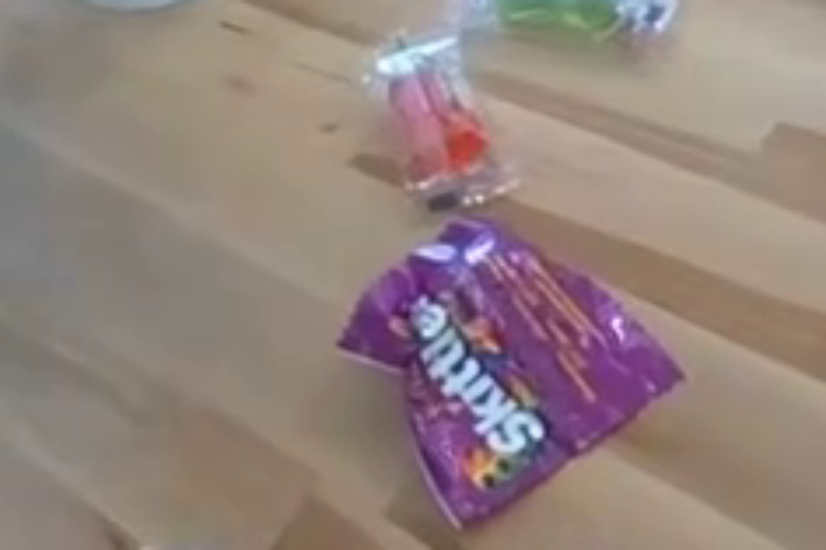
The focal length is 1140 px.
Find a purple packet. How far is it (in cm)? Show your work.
Position in the image: (505, 362)
Edge pixels: (408, 413), (598, 282)
Apparent size = sqrt((598 - 408)^2 + (413 - 282)^2) = 231 px
Real size ≈ 6.4 cm
Depth = focal length * real size / apparent size = 1140 * 6.4 / 231 = 31.6 cm
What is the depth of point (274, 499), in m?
0.318
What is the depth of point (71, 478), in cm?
34.0
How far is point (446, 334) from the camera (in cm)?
31.0
